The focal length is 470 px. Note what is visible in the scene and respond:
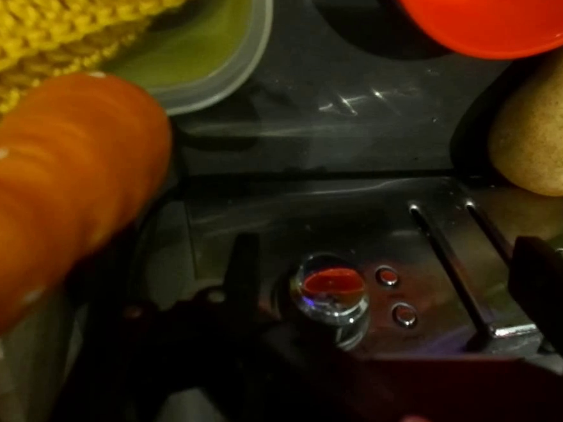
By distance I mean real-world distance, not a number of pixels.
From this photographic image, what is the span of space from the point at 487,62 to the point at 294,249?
148 millimetres

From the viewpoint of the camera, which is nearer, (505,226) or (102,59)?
(102,59)

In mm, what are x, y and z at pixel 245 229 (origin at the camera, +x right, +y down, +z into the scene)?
(-15, 8, 203)

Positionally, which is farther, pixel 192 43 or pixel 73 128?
pixel 192 43

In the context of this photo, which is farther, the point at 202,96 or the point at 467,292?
the point at 467,292

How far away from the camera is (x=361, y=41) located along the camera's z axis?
0.22 meters

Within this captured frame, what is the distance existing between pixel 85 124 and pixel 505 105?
22.4 centimetres

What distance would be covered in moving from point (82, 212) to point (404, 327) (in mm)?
136

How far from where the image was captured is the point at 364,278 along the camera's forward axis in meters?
0.18

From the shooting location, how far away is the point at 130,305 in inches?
4.31

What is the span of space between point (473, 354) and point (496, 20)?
138mm

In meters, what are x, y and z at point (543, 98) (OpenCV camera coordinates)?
(0.129, -0.056, 0.225)

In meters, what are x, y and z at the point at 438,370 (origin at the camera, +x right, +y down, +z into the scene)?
(0.031, 0.032, 0.092)

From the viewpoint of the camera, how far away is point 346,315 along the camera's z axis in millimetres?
169

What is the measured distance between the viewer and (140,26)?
0.15m

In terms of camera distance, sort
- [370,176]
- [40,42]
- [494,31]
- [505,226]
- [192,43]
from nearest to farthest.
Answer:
[40,42]
[192,43]
[494,31]
[505,226]
[370,176]

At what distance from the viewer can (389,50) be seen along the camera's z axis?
0.746ft

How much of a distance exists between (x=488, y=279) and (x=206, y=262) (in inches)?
4.88

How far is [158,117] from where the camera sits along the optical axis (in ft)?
0.39

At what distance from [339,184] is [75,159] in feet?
0.55

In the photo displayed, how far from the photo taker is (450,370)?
92 mm

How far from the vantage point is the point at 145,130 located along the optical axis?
11.1cm

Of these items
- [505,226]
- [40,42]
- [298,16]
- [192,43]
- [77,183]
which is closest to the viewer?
[77,183]
